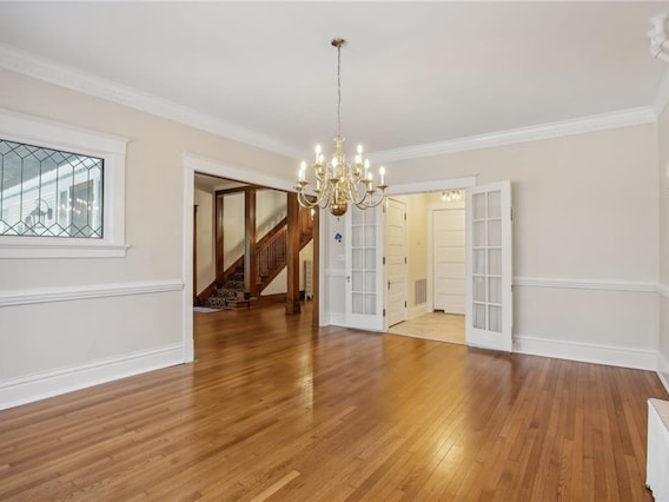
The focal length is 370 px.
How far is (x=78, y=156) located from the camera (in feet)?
12.2

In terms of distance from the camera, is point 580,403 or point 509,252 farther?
point 509,252

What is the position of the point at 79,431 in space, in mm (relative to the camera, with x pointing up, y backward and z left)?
(-1305, -2782, 1834)

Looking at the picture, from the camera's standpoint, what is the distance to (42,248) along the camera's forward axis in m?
3.39

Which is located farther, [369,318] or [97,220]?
[369,318]

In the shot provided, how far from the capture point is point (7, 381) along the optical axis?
321 cm

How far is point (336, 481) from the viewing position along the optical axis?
6.93ft

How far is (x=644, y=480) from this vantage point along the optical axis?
2022 millimetres

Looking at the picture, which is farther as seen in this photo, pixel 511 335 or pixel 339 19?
pixel 511 335

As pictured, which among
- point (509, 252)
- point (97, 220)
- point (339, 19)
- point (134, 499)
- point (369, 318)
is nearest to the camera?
point (134, 499)

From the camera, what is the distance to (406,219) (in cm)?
694

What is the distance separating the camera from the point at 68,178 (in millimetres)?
3684

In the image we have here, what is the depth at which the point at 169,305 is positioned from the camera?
4328mm

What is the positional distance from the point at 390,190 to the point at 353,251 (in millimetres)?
1223

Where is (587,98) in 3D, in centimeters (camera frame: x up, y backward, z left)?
(160, -381, -266)

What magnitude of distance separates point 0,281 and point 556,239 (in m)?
5.72

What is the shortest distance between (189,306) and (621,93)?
5238 mm

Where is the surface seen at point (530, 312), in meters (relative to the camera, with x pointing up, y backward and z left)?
(-0.81, -4.77, -2.57)

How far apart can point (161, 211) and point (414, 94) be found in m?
3.01

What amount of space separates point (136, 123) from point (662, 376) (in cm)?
603

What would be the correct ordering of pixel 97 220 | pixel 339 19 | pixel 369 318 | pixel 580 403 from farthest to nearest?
1. pixel 369 318
2. pixel 97 220
3. pixel 580 403
4. pixel 339 19

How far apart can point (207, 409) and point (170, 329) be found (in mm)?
1527

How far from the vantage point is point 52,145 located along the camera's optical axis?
11.4 ft
